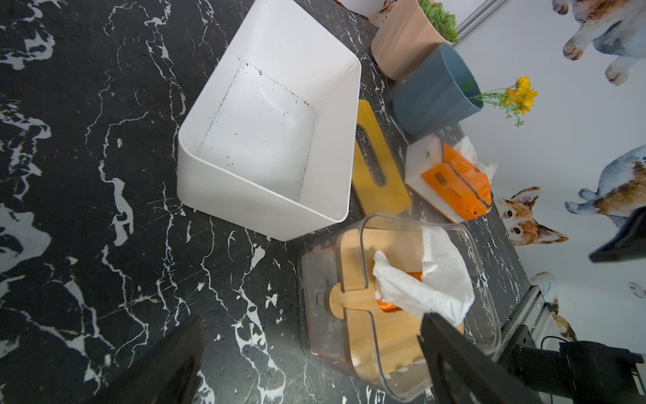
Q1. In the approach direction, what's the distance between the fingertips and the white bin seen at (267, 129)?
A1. About 225 mm

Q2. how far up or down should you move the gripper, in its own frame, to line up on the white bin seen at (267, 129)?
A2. Up 31 mm

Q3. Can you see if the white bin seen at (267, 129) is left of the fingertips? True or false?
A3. True

